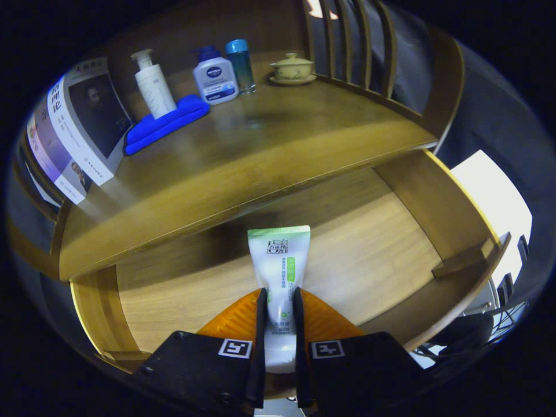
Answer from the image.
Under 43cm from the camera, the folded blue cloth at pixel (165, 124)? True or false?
true
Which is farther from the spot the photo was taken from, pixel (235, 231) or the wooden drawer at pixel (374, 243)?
Pixel (235, 231) is deeper.
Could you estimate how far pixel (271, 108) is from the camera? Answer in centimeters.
That's 22.2cm.
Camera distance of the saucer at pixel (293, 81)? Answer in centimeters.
Somewhere near 26.7cm.
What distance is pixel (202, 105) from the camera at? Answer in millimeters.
Estimated at 218mm.
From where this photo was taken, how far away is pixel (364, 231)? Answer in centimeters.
The camera is 22.1cm from pixel (364, 231).
